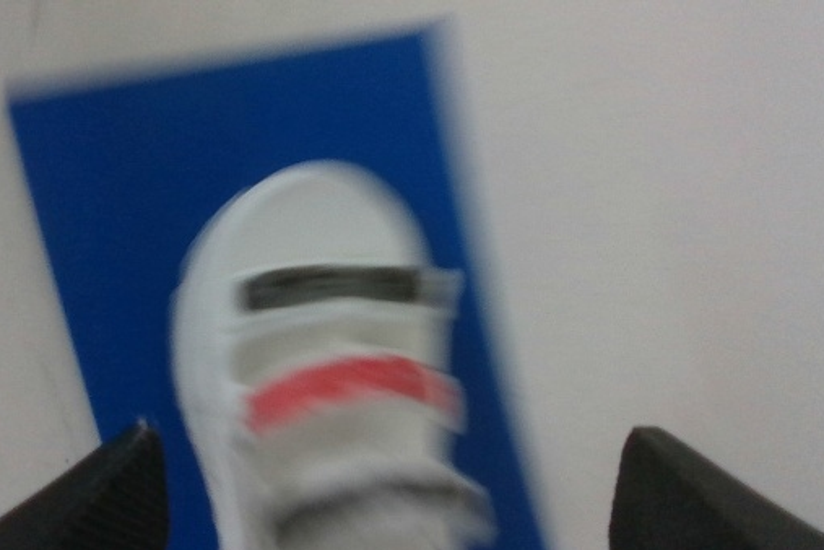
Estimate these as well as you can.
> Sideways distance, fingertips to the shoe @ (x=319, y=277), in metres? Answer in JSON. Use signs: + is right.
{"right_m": -0.013}
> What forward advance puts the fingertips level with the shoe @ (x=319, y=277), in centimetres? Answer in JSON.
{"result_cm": 5.4}
